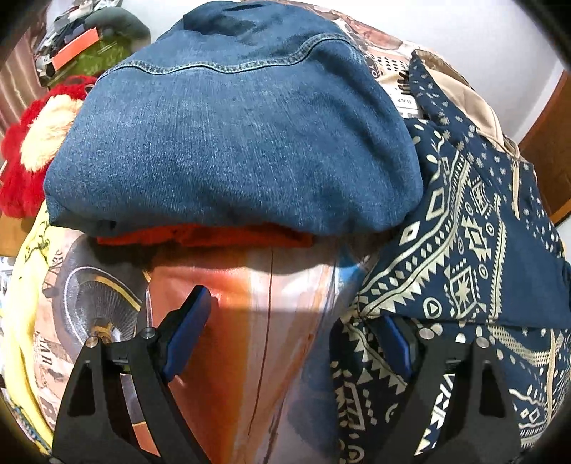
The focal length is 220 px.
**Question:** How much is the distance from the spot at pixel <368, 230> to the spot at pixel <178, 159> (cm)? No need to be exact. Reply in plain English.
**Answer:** Approximately 10 cm.

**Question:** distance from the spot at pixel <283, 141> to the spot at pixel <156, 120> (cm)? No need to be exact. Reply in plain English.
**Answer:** Roughly 6 cm in a straight line.

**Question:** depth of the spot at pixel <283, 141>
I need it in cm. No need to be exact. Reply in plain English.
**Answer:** Close to 10 cm.

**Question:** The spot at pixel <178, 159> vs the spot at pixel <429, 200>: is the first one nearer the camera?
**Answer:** yes

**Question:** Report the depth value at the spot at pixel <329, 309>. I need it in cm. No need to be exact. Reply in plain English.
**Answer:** The camera is 14 cm from the spot at pixel <329, 309>.

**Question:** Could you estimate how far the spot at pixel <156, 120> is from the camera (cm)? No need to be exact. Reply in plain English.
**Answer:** About 8 cm.

